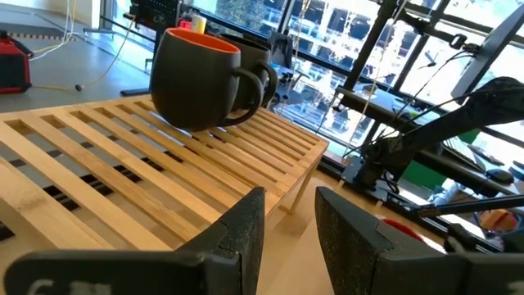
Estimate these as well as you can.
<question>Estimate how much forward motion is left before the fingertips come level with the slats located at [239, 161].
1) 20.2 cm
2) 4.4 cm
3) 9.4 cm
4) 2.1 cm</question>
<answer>1</answer>
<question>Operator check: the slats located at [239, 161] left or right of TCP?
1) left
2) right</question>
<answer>1</answer>
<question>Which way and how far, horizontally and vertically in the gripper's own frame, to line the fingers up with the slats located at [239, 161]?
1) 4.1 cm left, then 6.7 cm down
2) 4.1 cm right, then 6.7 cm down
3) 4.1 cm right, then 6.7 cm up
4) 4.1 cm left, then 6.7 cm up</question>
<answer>1</answer>
